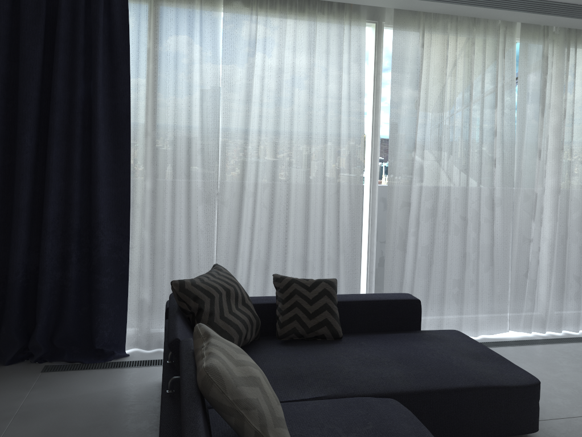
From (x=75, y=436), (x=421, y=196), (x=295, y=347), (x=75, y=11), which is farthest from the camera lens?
(x=421, y=196)

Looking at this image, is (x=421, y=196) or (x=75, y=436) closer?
(x=75, y=436)

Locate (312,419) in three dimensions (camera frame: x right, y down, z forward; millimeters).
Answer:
(86, 806, 2107)

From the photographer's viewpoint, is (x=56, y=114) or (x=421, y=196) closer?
(x=56, y=114)

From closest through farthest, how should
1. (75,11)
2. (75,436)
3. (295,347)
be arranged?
(75,436) < (295,347) < (75,11)

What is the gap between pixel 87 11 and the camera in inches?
129

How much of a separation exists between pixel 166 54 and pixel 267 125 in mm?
876

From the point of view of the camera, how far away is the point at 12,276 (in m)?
3.26

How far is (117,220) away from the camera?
3.44m

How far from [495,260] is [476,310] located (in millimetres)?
441

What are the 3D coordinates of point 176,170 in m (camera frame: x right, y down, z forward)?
(-0.81, -0.34, 3.54)

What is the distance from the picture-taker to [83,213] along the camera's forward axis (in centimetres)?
342

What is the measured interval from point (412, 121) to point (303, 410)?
7.88 ft

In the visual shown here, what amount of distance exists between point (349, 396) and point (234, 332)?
66 centimetres

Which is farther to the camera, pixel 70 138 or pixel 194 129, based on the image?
pixel 194 129

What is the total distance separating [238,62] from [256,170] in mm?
797

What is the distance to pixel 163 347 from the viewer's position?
3.67 m

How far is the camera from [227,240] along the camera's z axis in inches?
146

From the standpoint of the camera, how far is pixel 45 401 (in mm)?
2874

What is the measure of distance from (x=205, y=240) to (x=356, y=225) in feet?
3.79

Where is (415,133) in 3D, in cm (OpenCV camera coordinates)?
(95, -65, 380)

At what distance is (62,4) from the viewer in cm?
315

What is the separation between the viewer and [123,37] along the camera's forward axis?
3.30 metres
